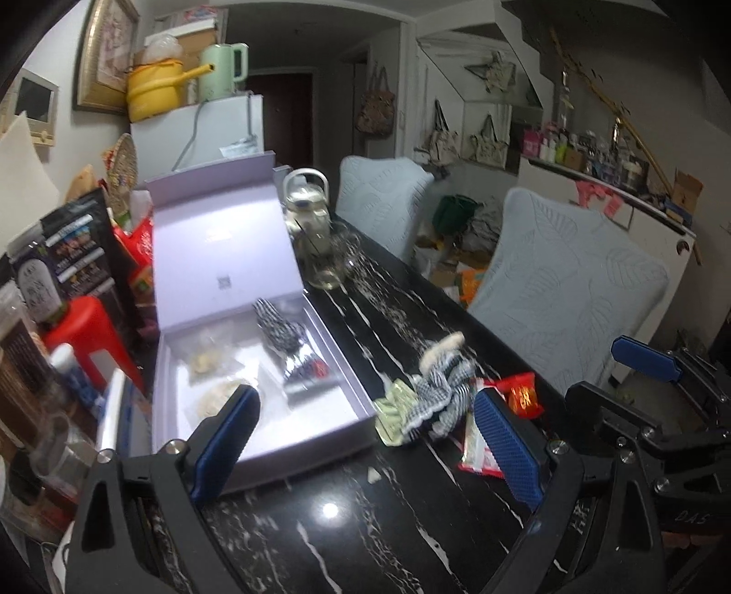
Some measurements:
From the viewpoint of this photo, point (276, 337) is 324 mm away.
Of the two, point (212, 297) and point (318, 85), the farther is point (318, 85).
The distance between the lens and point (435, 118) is 1743 mm.
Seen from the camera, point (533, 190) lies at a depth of 1367 mm.
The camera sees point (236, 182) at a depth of 411 mm.
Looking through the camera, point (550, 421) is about 281 mm away.
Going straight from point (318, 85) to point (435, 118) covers 2269 mm.
